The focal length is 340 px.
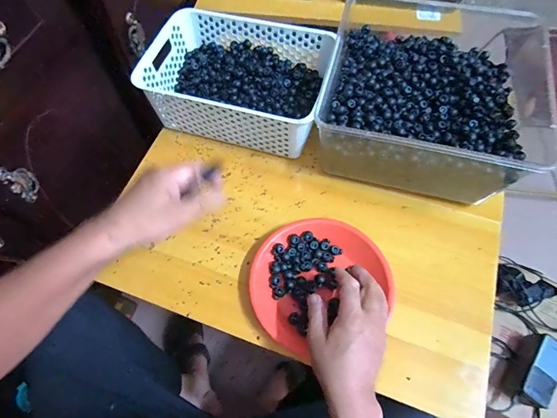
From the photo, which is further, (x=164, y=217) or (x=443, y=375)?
(x=443, y=375)

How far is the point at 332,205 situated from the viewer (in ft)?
1.856

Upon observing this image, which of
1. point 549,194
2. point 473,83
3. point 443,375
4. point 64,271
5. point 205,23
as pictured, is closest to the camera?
point 64,271

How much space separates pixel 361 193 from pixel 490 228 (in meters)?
0.198

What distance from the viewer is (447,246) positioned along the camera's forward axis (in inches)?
21.00

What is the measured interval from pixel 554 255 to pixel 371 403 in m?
1.126

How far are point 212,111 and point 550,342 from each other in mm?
744

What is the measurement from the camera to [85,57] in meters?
0.581

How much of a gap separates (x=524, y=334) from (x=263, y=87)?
28.59 inches

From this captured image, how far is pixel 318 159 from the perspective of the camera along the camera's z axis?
604 millimetres

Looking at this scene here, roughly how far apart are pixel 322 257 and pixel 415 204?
0.597 feet

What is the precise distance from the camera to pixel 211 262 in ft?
1.697

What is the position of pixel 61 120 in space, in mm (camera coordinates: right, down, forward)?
(-387, -157, 586)

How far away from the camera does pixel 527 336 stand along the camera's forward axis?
714 millimetres

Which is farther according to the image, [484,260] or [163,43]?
[163,43]

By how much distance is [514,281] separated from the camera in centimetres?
73.4

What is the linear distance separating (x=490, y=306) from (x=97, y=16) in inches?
30.26

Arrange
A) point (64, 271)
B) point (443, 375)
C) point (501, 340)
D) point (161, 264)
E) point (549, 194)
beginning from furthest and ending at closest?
point (549, 194) → point (501, 340) → point (161, 264) → point (443, 375) → point (64, 271)

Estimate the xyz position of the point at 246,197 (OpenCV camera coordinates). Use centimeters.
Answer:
(-5.5, -1.8, 56.9)

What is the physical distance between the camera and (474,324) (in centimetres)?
47.4

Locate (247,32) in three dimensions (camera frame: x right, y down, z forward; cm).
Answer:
(-5.8, -31.9, 62.6)

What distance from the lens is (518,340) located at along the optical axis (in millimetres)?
722

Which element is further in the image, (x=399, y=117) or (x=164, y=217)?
(x=399, y=117)
